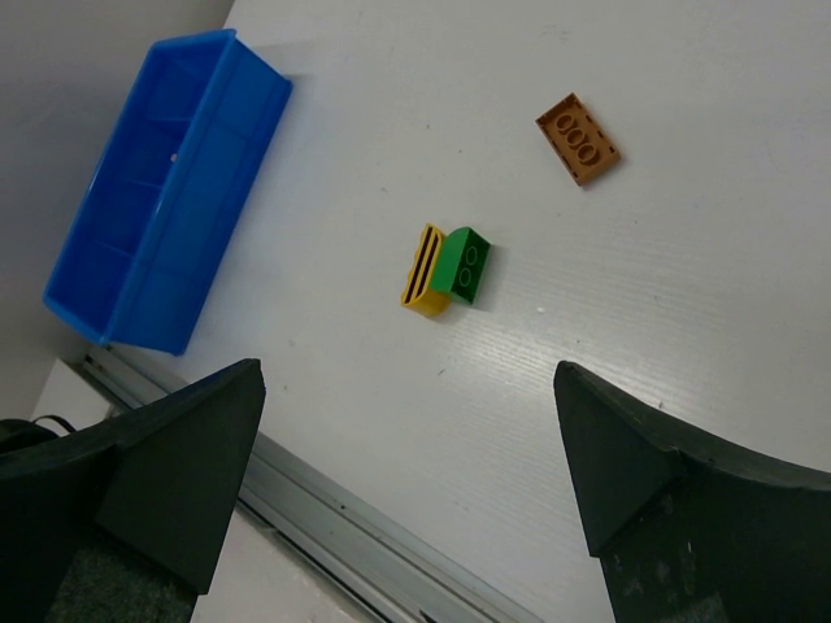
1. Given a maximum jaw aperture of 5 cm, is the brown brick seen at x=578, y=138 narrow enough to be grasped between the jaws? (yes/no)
yes
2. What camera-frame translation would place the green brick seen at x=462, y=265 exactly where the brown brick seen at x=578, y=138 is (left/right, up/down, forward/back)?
7.8 cm right, 8.6 cm up, 0.3 cm back
